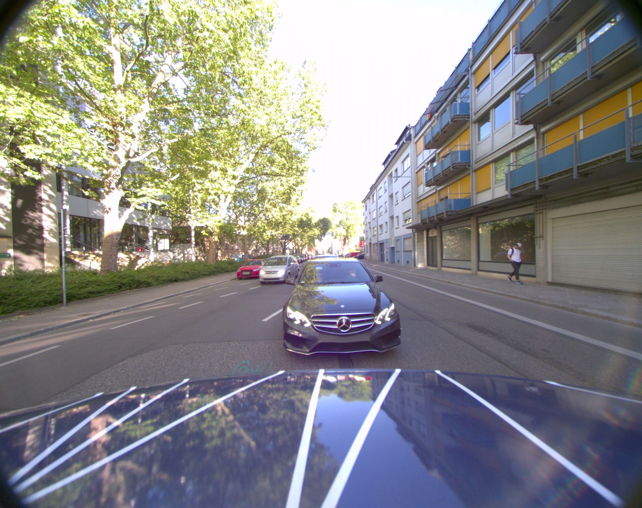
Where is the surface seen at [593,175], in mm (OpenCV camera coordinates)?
(7350, -2193, 6108)

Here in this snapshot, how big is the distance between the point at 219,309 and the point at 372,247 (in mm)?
36461

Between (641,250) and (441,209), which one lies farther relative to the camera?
(441,209)

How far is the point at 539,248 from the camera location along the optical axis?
29.8 ft

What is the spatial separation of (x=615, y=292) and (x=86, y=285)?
18.1 meters

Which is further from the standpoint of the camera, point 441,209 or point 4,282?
point 441,209

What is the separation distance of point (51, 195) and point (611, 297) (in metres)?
27.0

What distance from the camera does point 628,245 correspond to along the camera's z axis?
21.3 ft

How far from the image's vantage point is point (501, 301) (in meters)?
7.72

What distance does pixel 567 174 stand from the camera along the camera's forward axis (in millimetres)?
6743

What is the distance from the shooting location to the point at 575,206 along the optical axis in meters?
7.70

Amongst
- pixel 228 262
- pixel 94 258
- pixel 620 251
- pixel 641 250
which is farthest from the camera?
pixel 228 262

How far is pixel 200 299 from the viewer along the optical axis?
31.8 ft

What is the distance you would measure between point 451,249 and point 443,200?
371cm

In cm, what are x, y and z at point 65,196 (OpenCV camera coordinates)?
(-1761, -413, 1549)

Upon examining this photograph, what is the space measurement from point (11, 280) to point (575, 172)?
17.5 metres

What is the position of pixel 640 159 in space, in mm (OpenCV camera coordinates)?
(7270, -2204, 5157)

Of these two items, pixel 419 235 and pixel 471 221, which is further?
pixel 419 235

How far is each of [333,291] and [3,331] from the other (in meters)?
8.28

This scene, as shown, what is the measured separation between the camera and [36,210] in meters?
13.2

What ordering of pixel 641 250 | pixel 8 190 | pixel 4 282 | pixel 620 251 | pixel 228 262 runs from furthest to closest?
pixel 228 262
pixel 8 190
pixel 4 282
pixel 620 251
pixel 641 250

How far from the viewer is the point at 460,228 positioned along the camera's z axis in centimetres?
1449

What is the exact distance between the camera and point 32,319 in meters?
6.51
